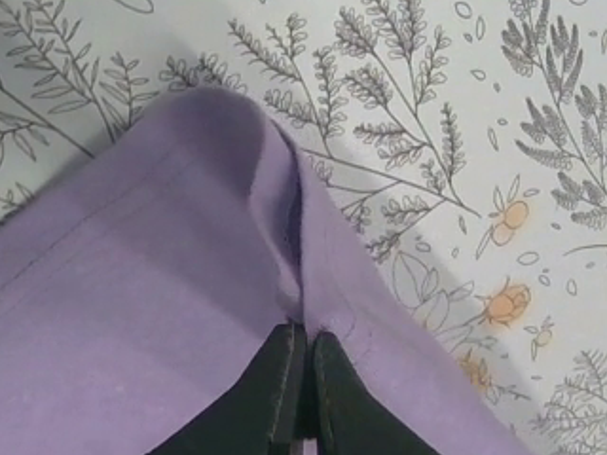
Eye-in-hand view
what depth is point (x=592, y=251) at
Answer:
around 28.7 cm
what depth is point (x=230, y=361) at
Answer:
around 21.6 cm
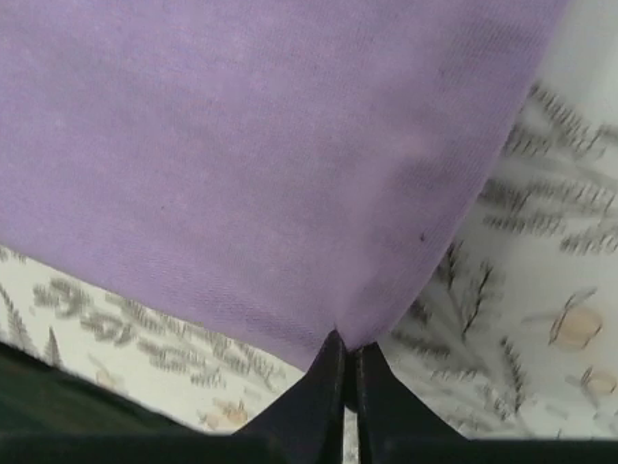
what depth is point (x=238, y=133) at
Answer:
around 13.6 cm
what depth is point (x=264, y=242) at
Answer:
around 14.8 cm
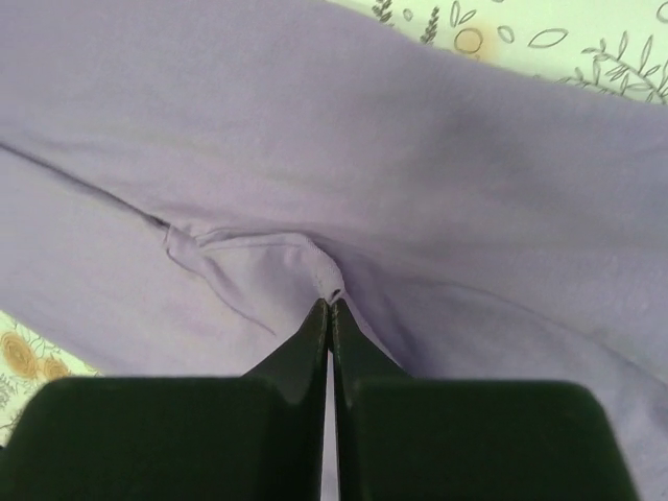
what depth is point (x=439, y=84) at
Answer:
around 14.1 cm
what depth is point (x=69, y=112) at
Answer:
around 21.0 cm
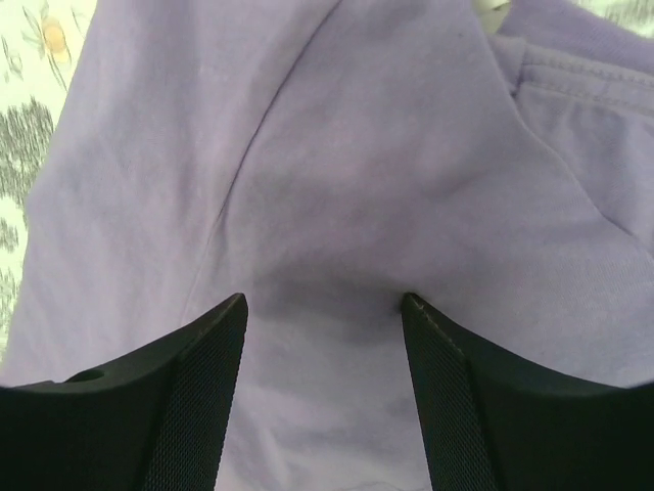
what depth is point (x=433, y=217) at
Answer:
around 13.3 cm
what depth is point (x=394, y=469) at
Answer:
around 17.2 cm
